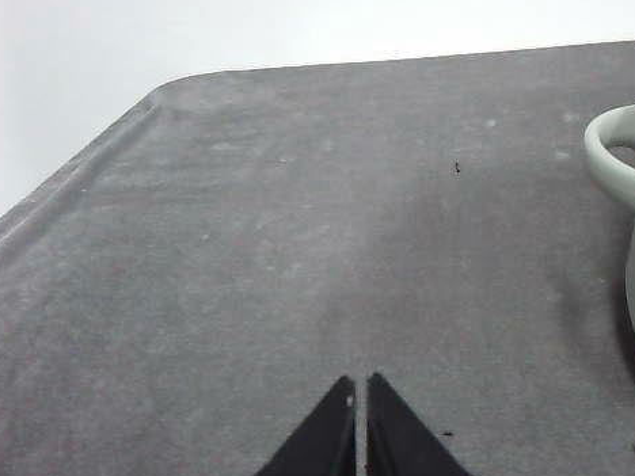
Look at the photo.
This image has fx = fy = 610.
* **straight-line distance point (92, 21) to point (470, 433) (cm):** 69.8
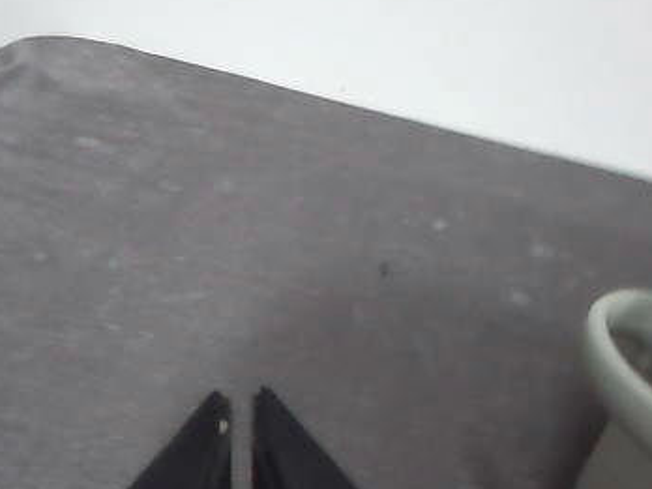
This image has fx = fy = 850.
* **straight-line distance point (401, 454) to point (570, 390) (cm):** 11.6
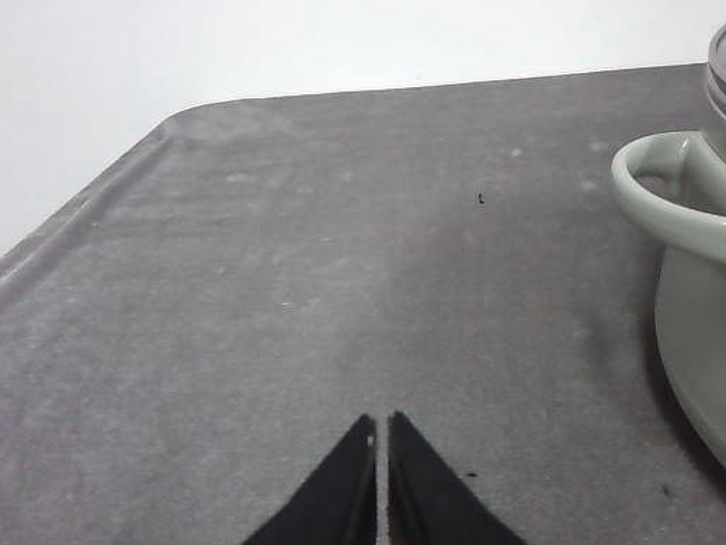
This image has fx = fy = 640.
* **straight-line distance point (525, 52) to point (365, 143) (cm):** 23.0
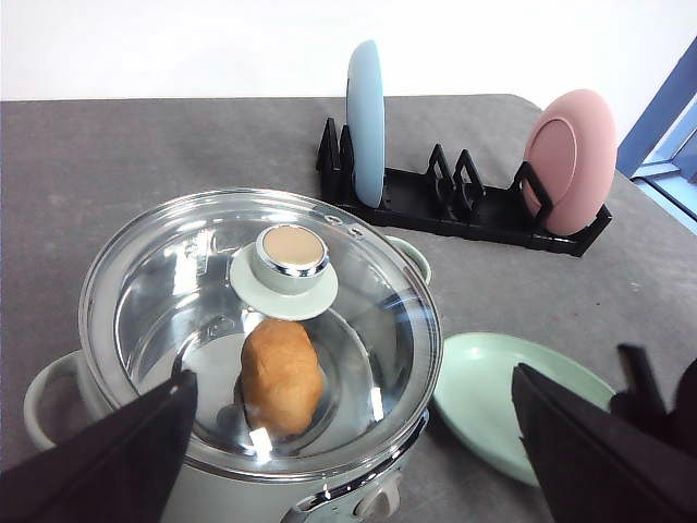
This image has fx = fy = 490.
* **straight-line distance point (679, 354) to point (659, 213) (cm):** 38.3
